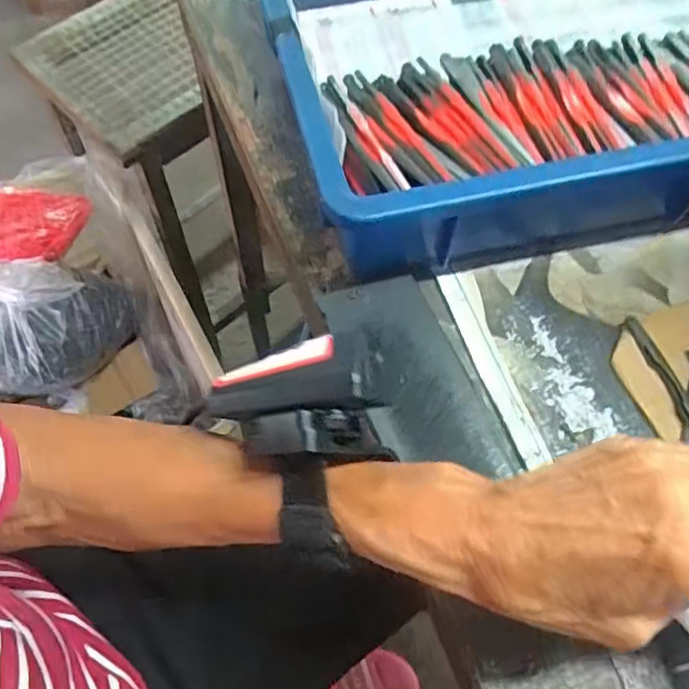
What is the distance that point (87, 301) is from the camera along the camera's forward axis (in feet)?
2.403

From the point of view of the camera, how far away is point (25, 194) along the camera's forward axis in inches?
29.29

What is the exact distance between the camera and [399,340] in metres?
0.354

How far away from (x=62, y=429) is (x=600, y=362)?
0.934 feet

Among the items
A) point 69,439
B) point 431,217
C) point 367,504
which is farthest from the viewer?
point 431,217

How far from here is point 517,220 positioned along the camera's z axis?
36.0cm

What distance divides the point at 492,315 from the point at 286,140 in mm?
180

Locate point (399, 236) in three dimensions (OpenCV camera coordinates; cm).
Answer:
(2.9, -5.6, 34.2)

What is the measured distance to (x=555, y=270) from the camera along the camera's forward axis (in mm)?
396

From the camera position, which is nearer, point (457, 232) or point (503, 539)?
point (503, 539)

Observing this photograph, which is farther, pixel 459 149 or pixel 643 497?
pixel 459 149

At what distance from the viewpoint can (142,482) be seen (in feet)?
0.841

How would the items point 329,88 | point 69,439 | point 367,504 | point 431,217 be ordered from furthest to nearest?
point 329,88, point 431,217, point 69,439, point 367,504

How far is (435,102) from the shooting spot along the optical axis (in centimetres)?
36.8

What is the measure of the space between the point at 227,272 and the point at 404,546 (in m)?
0.912

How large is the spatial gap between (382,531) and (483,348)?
0.537ft

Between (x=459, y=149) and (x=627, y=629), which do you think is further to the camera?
(x=459, y=149)

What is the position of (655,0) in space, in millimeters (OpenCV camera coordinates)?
(237, -261, 516)

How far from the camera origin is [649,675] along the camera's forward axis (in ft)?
0.924

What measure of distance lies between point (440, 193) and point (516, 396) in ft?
0.384

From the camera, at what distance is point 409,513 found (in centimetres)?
23.3

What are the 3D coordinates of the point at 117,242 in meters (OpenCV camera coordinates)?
(-0.290, -0.130, 0.801)

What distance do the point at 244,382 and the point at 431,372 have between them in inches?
4.87
